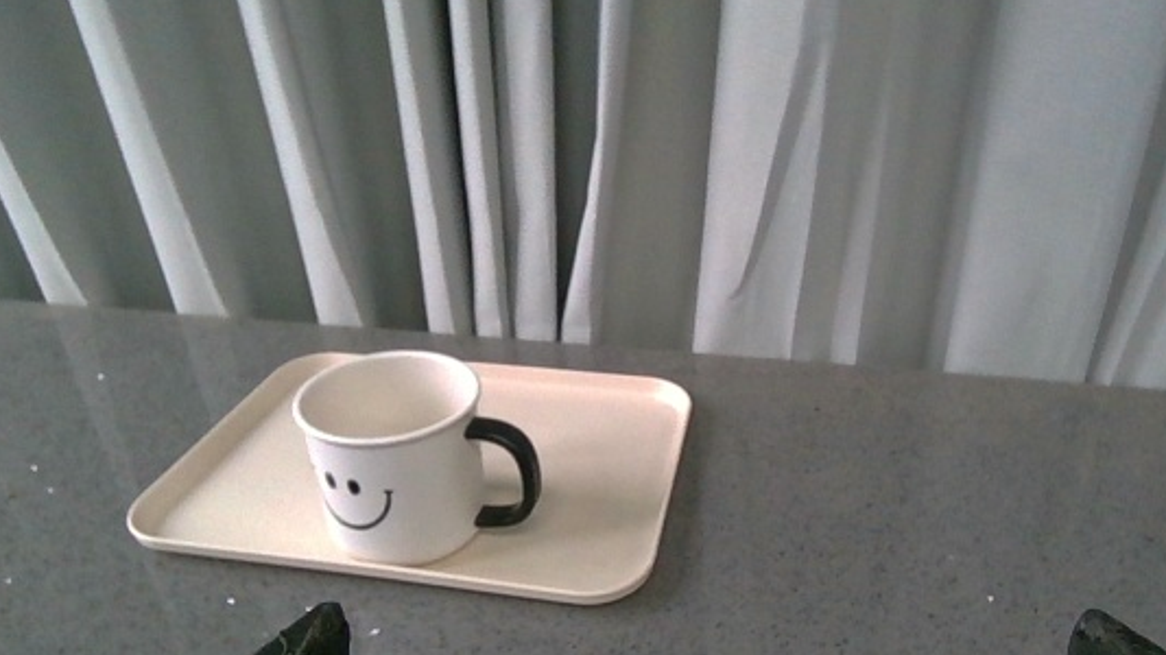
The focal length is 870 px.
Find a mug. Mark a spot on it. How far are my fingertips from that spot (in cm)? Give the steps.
Where the fingertips would meet: pixel (706, 633), depth ≈ 10.0 cm
Mug: pixel (383, 450), depth ≈ 42.1 cm
Forward = object depth - fingertip depth = 42.1 - 10.0 = 32.1 cm
Right of the fingertips ≈ -13.1 cm
Down from the fingertips ≈ -1.6 cm
Distance = √(forward² + right² + down²) = √(32.1² + (-13.1)² + (-1.6)²) = 34.7 cm
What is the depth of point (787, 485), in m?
0.538
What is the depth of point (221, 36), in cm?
64.1
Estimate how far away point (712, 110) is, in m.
0.590
